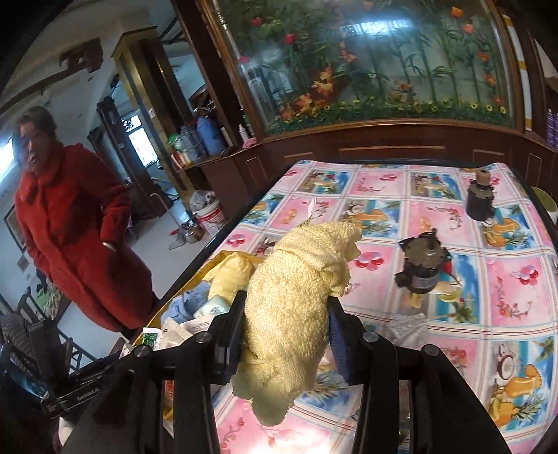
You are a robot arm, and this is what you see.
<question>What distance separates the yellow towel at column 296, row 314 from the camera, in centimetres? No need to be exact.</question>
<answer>~9 centimetres.</answer>
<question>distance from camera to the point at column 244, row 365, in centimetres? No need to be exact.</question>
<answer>~8 centimetres.</answer>
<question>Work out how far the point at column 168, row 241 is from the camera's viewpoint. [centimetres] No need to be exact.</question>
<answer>~247 centimetres.</answer>
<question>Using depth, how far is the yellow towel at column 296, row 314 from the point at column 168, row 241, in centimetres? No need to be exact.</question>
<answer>~281 centimetres.</answer>
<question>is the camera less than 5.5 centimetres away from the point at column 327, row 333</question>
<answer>No.</answer>
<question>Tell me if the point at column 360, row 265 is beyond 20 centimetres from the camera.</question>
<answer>Yes.</answer>
